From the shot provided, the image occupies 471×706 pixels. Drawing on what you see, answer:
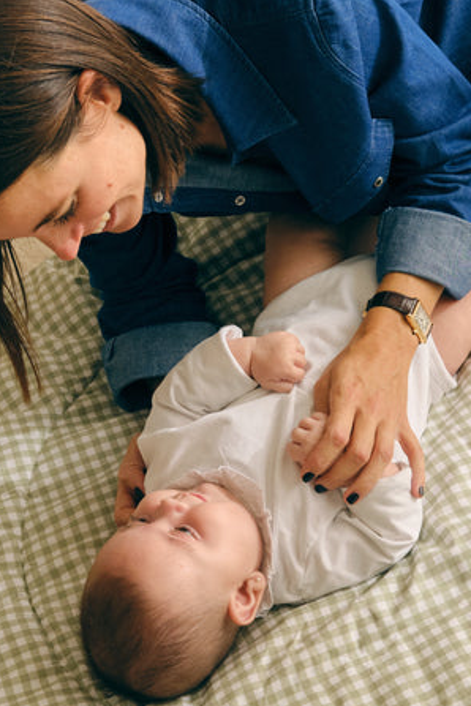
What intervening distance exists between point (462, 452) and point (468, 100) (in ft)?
1.27

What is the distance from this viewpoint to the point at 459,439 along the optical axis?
1.45m

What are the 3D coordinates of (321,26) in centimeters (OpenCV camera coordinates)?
(9, -32, 130)

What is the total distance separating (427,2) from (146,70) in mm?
437

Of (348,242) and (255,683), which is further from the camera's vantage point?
(348,242)

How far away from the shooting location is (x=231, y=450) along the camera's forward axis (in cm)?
139

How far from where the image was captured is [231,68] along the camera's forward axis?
1.34 m

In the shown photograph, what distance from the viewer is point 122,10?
4.14ft

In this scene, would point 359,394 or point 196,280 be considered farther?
point 196,280

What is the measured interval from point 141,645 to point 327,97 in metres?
0.59

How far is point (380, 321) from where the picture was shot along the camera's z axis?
1.39 m

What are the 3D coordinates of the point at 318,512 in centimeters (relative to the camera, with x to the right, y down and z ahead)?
(9, 17, 136)

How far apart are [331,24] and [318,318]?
33cm

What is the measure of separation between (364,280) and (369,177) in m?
0.12

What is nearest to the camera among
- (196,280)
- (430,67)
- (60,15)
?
(60,15)

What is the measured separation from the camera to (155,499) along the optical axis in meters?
1.38

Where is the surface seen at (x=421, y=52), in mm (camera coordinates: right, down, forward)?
(195, -316, 1384)

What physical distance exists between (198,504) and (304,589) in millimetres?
144

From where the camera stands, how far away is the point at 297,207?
1.54m

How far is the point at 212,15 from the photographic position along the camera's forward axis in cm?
132

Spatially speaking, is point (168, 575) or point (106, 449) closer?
point (168, 575)

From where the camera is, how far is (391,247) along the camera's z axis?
55.8 inches

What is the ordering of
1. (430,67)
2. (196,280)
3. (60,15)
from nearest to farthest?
(60,15), (430,67), (196,280)
